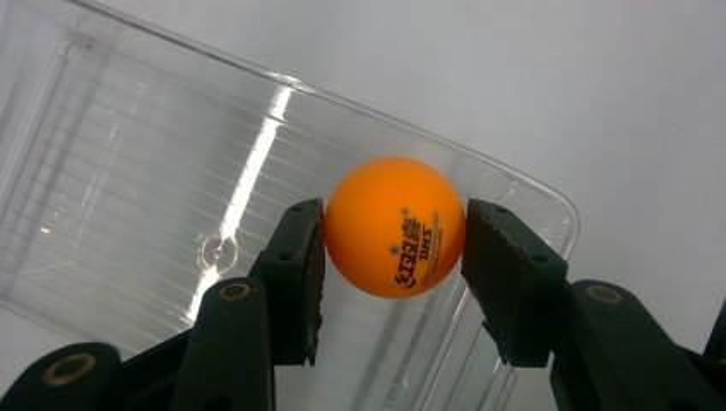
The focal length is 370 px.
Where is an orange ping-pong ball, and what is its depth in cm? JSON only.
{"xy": [394, 226], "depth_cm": 7.8}
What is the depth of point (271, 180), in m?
0.199
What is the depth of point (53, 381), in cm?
5.0
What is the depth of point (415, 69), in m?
0.196
